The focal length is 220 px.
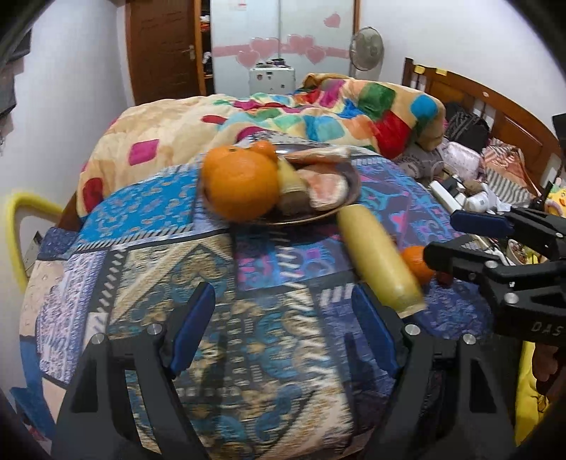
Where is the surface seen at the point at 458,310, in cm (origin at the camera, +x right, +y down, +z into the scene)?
(15.5, 7.3, 13.5)

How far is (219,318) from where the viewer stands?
0.146 meters

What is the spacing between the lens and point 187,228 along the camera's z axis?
0.220m

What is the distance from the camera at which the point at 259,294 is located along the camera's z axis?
6.39 inches

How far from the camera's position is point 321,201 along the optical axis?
0.199 m

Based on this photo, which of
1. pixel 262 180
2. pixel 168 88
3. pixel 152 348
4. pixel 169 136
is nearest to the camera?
pixel 152 348

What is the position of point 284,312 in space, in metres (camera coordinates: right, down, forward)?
(0.001, 0.062, 0.150)

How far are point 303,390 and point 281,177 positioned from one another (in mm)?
183

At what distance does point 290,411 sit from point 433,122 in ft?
2.661

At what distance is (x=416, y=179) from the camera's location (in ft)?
2.141

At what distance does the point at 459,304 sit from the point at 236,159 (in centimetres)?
23.9

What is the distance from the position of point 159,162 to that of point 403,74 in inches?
69.34

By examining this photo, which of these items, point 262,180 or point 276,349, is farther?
point 262,180

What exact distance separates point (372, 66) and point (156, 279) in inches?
81.86

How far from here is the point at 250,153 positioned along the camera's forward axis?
0.602 feet

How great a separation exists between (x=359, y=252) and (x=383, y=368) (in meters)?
0.106

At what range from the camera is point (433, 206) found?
24.5cm

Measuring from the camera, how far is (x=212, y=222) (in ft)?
0.743

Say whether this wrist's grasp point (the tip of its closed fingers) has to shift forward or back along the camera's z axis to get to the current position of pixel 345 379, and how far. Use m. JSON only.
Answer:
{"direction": "back", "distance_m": 0.022}

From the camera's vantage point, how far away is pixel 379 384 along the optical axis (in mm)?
103

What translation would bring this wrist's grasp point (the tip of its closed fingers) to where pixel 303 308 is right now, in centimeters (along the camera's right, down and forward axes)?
(1.5, 2.4, 2.2)

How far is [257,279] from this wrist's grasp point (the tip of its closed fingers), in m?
0.048

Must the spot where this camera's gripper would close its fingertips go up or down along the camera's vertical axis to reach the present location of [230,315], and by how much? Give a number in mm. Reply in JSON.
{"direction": "down", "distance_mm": 30}

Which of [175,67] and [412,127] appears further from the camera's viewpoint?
[175,67]

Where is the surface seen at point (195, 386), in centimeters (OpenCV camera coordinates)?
(-5.7, 10.3, 10.5)

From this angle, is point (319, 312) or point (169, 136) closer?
point (319, 312)

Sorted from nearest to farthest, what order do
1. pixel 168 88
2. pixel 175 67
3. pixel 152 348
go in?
pixel 152 348
pixel 175 67
pixel 168 88
